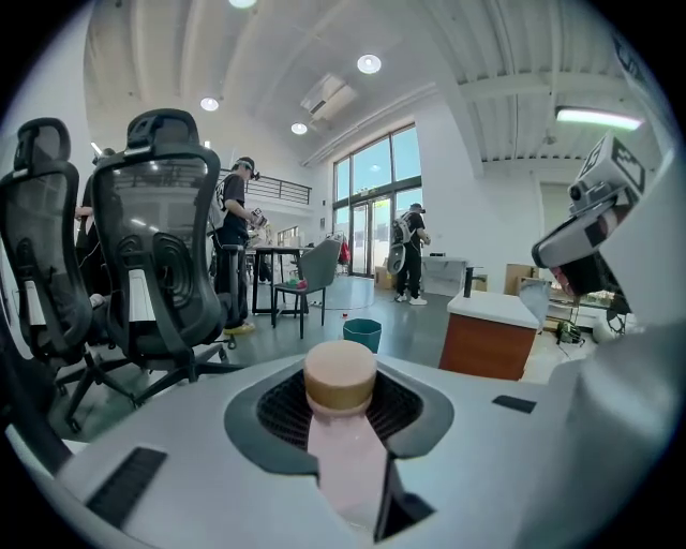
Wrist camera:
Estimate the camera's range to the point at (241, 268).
About 123.7 cm from the camera.
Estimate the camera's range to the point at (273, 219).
About 561.3 cm from the camera.
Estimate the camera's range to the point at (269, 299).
About 226.5 cm from the camera.
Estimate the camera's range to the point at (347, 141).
About 444.8 cm from the camera.
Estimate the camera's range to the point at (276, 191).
About 525.8 cm from the camera.
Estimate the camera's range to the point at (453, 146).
About 239.6 cm from the camera.
